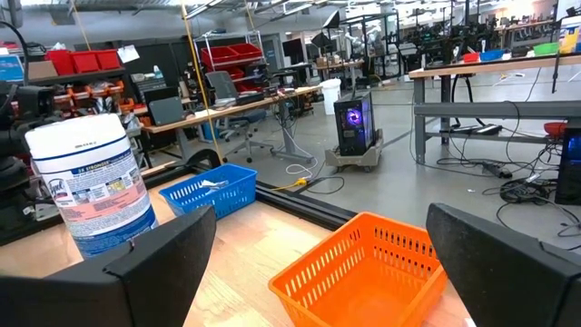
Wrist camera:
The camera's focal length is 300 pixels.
Input: Depth estimate for the spot at column 148, row 128, please.
Output: 1.91 metres or so.
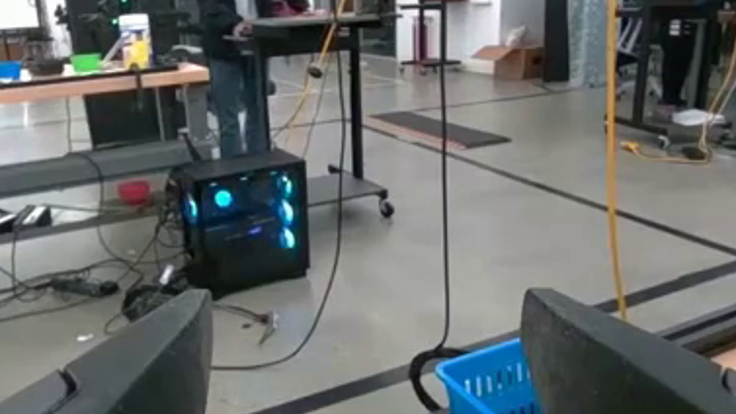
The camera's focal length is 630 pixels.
Input: Depth estimate for the spot at column 282, row 204, please.
Output: 2.02 metres or so.
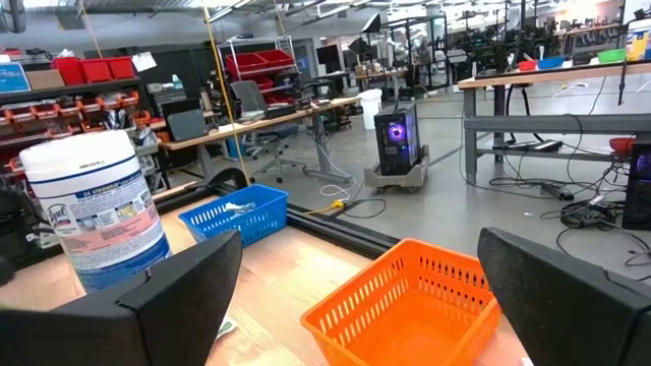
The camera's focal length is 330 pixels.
Input: Depth estimate for the spot at column 108, row 221, please.
Output: 0.31 metres or so.
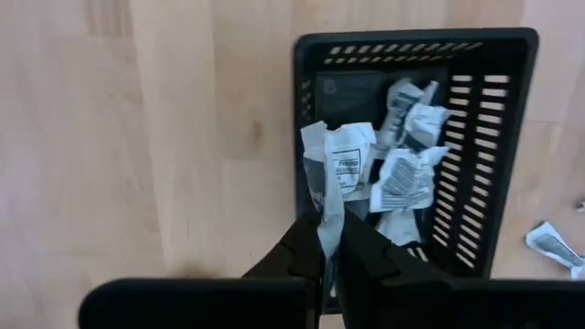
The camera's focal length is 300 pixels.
Input: Depth estimate for the spot at column 332, row 26, please.
Output: 0.18 metres or so.
